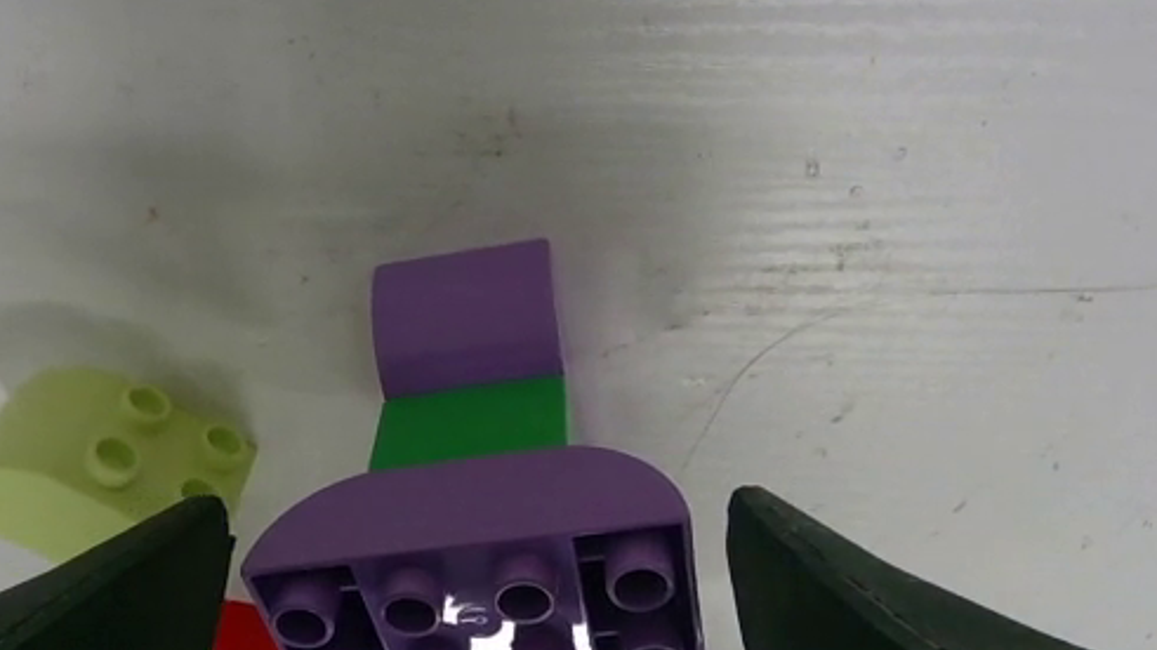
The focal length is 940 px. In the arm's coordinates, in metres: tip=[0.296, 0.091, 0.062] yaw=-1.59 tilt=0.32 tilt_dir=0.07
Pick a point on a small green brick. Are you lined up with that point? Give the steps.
Small green brick: at (481, 420)
Spot straight below the gripper: (476, 511)
Offset right in the image ~ 0.001 m
Offset up in the image ~ 0.012 m
Image right, in the arm's axes = (cos(yaw), sin(yaw)) = (cos(-1.59), sin(-1.59)) = (-0.019, -1.000)
Image up, in the arm's axes = (-sin(yaw), cos(yaw)) = (1.000, -0.019)
Move = offset right * image right + offset up * image up = 0.001 * (-0.019, -1.000) + 0.012 * (1.000, -0.019) = (0.012, -0.001) m
Target = tip + move = (0.296, 0.091) + (0.012, -0.001) = (0.308, 0.090) m
Length of the move = sqrt(0.012**2 + (-0.001)**2) = 0.012 m
Lined up (within 0.02 m)? 0.012 < 0.02, so yes
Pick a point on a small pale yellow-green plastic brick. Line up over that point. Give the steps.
Small pale yellow-green plastic brick: at (88, 453)
Spot straight below the gripper: (476, 511)
Offset right in the image ~ -0.070 m
Offset up in the image ~ 0.000 m
Image right, in the arm's axes = (cos(yaw), sin(yaw)) = (cos(-1.59), sin(-1.59)) = (-0.019, -1.000)
Image up, in the arm's axes = (-sin(yaw), cos(yaw)) = (1.000, -0.019)
Move = offset right * image right + offset up * image up = -0.070 * (-0.019, -1.000) + 0.000 * (1.000, -0.019) = (0.001, 0.070) m
Target = tip + move = (0.296, 0.091) + (0.001, 0.070) = (0.297, 0.161) m
Length of the move = sqrt(0.001**2 + 0.070**2) = 0.070 m
Lined up to begin with (within 0.02 m)? 0.070 >= 0.02, so no
